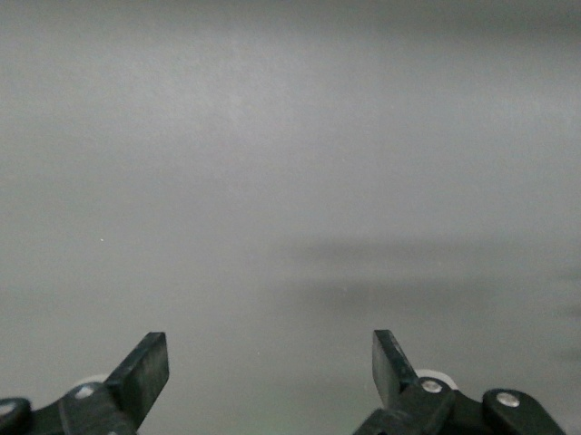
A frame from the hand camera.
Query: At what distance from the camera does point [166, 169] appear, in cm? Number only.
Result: 54.5
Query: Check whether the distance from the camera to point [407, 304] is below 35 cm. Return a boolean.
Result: false
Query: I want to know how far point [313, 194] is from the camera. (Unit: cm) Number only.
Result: 55.1
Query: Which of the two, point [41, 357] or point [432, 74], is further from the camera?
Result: point [41, 357]
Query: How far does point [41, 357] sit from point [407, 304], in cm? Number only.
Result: 63.6
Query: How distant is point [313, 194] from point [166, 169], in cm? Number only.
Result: 23.2
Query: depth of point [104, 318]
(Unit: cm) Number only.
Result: 59.2
